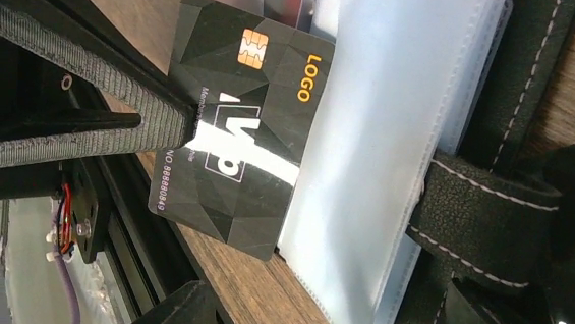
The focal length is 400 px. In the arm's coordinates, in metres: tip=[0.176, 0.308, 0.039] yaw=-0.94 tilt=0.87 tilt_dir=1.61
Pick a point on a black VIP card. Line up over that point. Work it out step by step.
Black VIP card: at (254, 72)
Where the gripper would land: (363, 293)
Error right in the image ~ -0.039 m
Error up in the image ~ 0.063 m
Image right, in the arm's axes = (cos(yaw), sin(yaw)) = (cos(-0.94), sin(-0.94)) = (0.590, -0.808)
Image up, in the arm's axes = (-sin(yaw), cos(yaw)) = (0.808, 0.590)
Move = error right * image right + error up * image up = -0.039 * (0.590, -0.808) + 0.063 * (0.808, 0.590) = (0.028, 0.069) m
Goal = tip + move = (0.176, 0.308) + (0.028, 0.069) = (0.204, 0.377) m
Length of the move = sqrt(0.028**2 + 0.069**2) = 0.074 m
Lined up already (within 0.02 m)? 0.074 >= 0.02, so no
